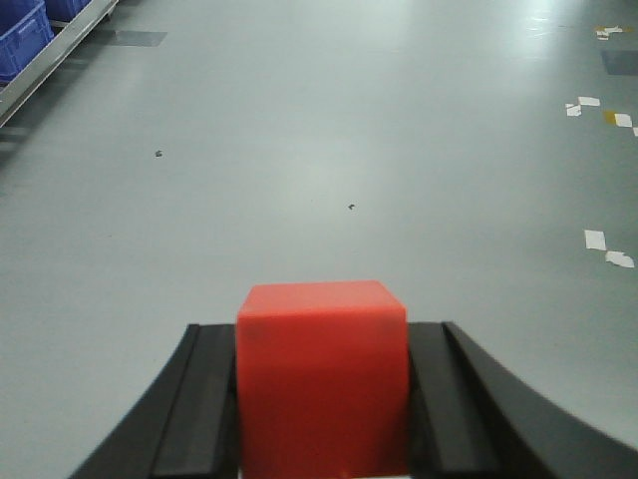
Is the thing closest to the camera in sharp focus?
No, the closest object and the gripper around it look blurry, while the floor is sharper.
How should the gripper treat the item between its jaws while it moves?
Keep a steady, moderate grip on the red block so that it doesn't slip or get crushed.
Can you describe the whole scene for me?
A dark gripper holds a red block-shaped object above a smooth grey-green floor. Part of a blue crate and a metal rail show at the top left, and small white and yellowish patches lie along the right side. Two tiny dark specks are visible on the open floor.
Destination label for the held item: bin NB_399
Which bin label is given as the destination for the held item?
The destination label is NB_399.
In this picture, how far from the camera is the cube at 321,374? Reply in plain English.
The distance from the camera to the cube at 321,374 is 0.10 meters.
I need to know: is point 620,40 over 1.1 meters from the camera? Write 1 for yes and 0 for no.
1
